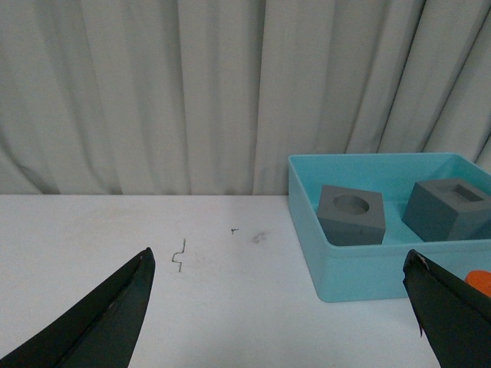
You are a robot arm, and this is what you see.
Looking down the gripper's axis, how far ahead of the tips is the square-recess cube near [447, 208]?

about 11.4 inches

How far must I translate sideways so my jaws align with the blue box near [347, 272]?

right by 4.4 inches

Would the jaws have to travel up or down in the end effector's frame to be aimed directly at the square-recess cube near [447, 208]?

down

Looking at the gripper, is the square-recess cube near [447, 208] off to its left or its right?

right

